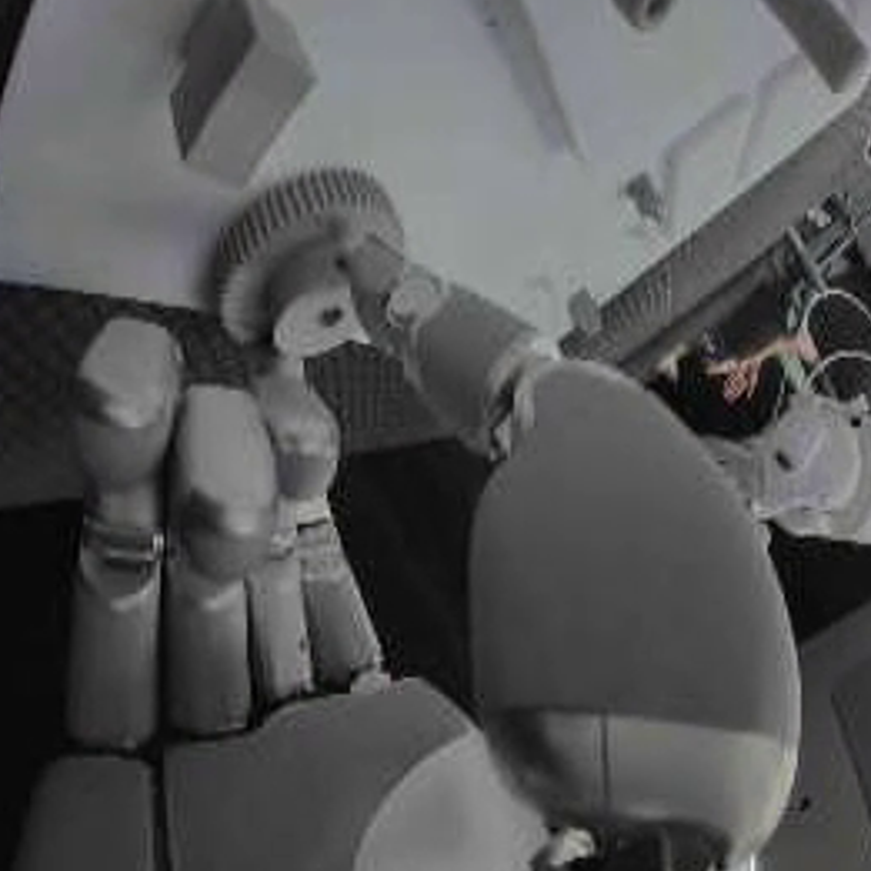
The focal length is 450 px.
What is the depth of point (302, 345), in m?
0.14
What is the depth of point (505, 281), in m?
0.23
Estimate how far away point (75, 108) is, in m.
0.07
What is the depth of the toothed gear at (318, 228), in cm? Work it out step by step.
True size ≈ 5.3 cm
Opposite edges: (216, 295), (381, 188)
Size in pixels = √((381 − 216)² + (295 − 188)²) = 197 px
Distance from the camera = focal length × true size / size in pixels = 450 × 5.3 / 197 = 12.1 cm
